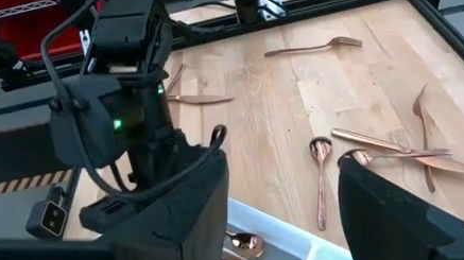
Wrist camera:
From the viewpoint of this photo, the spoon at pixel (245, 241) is 441 millimetres away.
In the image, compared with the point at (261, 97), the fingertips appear lower.
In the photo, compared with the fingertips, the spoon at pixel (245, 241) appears lower.
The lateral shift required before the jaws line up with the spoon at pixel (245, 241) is 17 millimetres to the left.
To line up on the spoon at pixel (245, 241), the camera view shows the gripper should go down.
